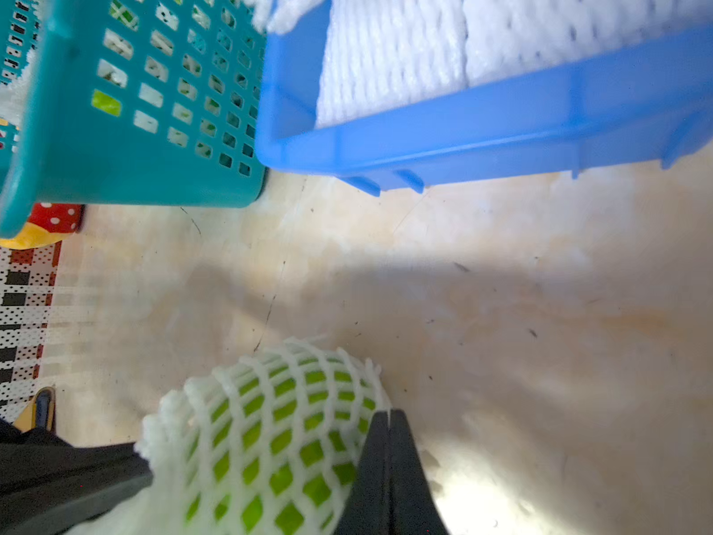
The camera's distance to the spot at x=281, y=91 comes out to 4.1 inches.
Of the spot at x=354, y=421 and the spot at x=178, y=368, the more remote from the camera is the spot at x=178, y=368.
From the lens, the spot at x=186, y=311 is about 9.8 inches away.
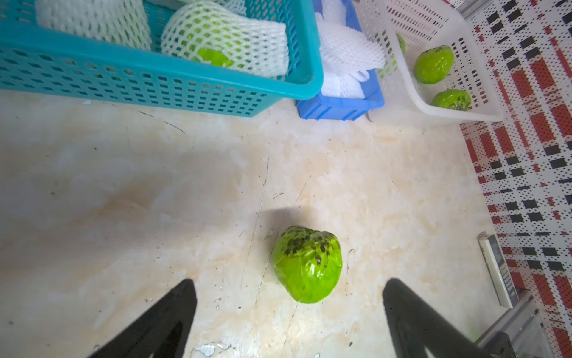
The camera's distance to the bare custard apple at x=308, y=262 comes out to 7.1 inches.
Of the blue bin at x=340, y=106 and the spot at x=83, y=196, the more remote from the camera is the blue bin at x=340, y=106.
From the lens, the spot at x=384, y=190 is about 14.0 inches away.
